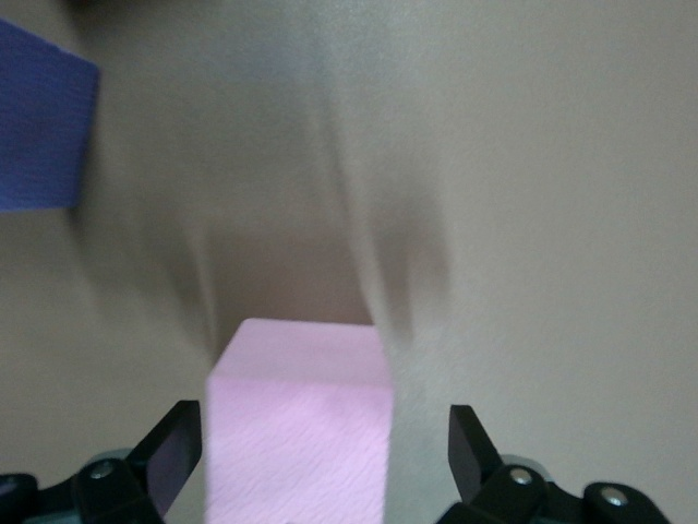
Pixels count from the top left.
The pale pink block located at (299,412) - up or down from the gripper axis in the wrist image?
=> up
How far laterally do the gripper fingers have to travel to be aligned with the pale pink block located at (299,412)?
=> 5 mm to the left
